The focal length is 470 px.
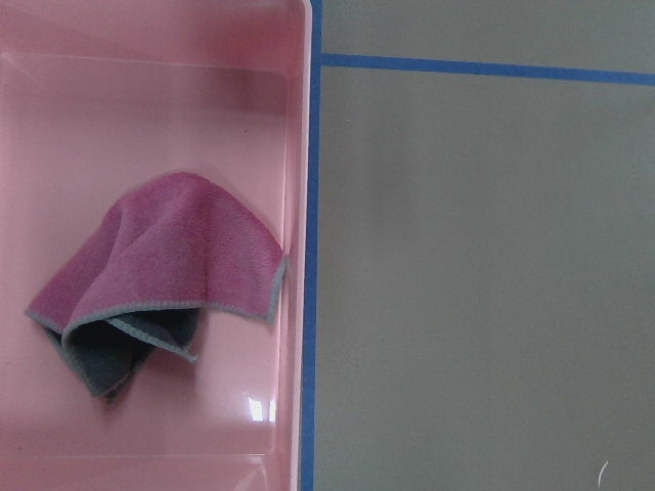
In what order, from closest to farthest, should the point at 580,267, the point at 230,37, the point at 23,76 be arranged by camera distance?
the point at 230,37 → the point at 23,76 → the point at 580,267

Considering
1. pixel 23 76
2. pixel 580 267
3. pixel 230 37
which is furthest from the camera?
pixel 580 267

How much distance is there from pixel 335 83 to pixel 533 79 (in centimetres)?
17.0

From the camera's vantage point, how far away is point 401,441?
0.38 meters

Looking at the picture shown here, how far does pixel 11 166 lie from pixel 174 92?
133mm

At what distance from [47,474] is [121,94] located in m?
0.28

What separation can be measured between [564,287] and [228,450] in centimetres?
30.1

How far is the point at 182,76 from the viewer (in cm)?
37.0

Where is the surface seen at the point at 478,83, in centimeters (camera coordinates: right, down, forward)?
(12.5, -13.5, 39.6)

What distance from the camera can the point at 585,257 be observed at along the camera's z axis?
0.40m

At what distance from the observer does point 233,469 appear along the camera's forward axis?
0.35m

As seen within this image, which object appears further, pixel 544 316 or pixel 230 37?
pixel 544 316

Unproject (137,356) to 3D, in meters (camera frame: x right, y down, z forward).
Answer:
(-0.143, 0.084, 0.354)

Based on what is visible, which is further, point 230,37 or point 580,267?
point 580,267

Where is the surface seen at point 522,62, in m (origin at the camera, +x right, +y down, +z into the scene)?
(0.164, -0.154, 0.401)

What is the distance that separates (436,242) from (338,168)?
0.330ft

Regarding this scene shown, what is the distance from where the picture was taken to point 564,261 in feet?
1.30

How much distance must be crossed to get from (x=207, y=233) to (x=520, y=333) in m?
0.26

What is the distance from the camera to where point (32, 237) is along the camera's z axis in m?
0.35

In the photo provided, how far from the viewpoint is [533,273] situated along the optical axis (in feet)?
1.29

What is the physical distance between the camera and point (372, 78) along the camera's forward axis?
0.39m

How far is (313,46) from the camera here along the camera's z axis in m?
0.38

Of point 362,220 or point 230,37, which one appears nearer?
point 230,37
